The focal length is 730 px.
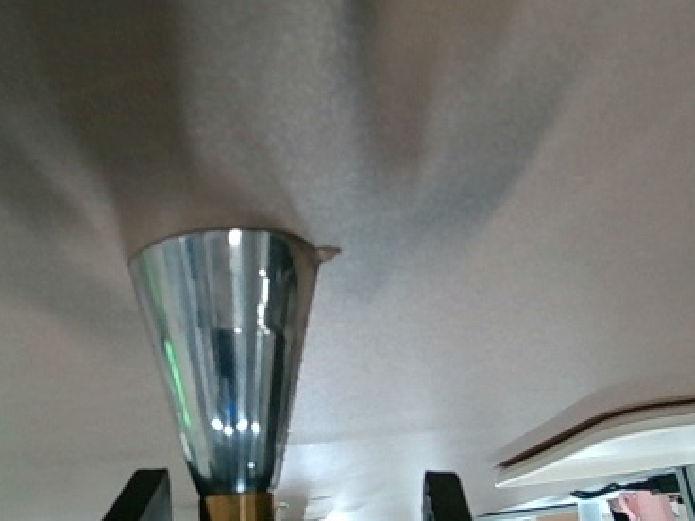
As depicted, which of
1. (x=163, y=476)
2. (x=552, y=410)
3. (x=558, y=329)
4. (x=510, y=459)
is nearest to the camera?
(x=163, y=476)

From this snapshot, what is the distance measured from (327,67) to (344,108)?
0.034 ft

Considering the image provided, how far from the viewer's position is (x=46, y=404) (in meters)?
0.25

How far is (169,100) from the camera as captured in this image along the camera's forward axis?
0.331 ft

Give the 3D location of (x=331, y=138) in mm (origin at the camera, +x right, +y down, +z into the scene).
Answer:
(-3, -19, 115)

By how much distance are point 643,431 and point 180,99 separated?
37.5cm

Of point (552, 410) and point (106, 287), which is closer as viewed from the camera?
point (106, 287)

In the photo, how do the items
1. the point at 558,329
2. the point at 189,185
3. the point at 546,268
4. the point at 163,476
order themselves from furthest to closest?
1. the point at 558,329
2. the point at 546,268
3. the point at 163,476
4. the point at 189,185

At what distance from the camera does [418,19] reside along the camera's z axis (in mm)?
91

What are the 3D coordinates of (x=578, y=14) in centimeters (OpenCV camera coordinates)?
(3.0, -3.2, 9.3)

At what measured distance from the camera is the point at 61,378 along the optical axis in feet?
0.74

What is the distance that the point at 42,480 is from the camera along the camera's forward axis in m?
0.42

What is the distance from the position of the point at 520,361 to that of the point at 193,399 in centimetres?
16.2

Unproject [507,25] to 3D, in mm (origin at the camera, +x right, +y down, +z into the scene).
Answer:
(21, -30, 94)

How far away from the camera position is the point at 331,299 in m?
0.18

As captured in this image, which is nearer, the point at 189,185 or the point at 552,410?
the point at 189,185

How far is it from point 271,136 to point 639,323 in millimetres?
173

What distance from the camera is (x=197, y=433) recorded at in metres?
0.14

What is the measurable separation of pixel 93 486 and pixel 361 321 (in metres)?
0.33

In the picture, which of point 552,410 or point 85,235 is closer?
point 85,235

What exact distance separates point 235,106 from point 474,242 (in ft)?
0.24

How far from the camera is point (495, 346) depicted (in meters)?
0.25

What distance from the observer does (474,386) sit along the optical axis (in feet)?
1.00
